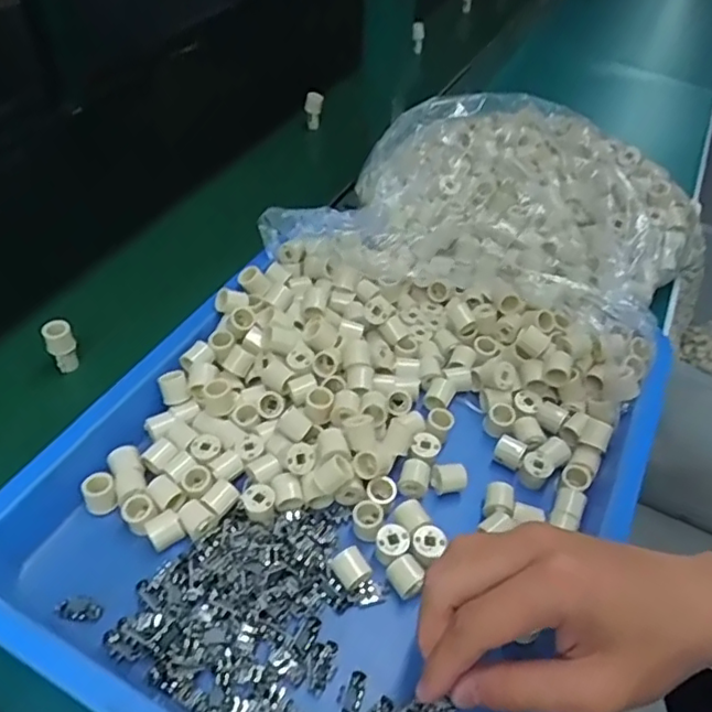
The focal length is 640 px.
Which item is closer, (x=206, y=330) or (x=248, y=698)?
(x=248, y=698)

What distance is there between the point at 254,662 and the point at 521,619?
16.1 centimetres

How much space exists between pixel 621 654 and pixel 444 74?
1.244 metres

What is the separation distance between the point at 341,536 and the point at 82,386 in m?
0.254

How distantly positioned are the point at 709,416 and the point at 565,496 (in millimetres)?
766

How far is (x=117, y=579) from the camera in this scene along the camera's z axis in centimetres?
38.3

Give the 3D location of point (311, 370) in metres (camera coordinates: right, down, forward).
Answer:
(-0.032, 0.011, 0.462)

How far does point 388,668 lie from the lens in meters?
0.354

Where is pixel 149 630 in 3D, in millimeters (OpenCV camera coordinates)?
(-115, 154, 357)

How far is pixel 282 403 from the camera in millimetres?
453

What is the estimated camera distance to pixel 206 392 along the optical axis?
446mm

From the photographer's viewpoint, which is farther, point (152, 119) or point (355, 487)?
point (152, 119)

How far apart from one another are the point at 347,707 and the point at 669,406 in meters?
0.913

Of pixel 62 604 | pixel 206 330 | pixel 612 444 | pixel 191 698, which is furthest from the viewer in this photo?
pixel 206 330

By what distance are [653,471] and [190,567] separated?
3.488ft

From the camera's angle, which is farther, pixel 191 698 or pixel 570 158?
pixel 570 158

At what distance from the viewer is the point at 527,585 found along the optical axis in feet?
0.881

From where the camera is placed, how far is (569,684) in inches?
10.69

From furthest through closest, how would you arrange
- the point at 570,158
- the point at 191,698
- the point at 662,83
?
the point at 662,83 → the point at 570,158 → the point at 191,698

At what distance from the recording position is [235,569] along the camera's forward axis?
0.380 metres

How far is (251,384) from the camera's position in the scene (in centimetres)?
48.2

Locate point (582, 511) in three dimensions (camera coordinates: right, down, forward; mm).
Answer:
(148, 102, 419)

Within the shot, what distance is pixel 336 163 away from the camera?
2.750ft
